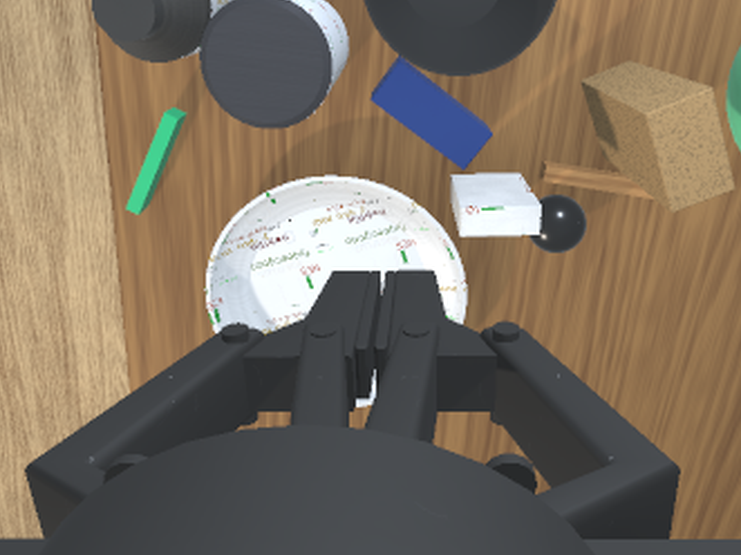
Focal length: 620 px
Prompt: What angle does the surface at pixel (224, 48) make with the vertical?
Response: 90 deg

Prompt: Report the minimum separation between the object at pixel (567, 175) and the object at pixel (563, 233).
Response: 8 millimeters

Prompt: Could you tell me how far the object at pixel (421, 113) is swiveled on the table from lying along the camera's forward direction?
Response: 59 deg

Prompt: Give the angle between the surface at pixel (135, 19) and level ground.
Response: 0 deg

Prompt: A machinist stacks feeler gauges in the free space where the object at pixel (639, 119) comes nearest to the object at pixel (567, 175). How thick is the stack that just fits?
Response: 10 millimeters

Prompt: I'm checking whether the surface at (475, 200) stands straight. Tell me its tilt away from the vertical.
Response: 2 deg

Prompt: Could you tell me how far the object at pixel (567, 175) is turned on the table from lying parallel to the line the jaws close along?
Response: 11 deg

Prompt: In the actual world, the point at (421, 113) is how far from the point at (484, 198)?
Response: 69 millimeters

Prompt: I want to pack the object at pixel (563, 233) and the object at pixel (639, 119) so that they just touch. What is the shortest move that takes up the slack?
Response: 36 millimeters

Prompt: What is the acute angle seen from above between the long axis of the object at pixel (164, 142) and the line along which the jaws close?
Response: 60 deg

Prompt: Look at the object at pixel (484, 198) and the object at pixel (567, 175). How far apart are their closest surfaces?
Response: 14 millimeters

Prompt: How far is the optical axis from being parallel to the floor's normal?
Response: 26 deg

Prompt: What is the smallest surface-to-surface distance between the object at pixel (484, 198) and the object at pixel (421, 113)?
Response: 13 millimeters

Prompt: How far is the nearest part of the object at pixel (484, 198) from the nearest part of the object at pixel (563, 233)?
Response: 6 millimeters

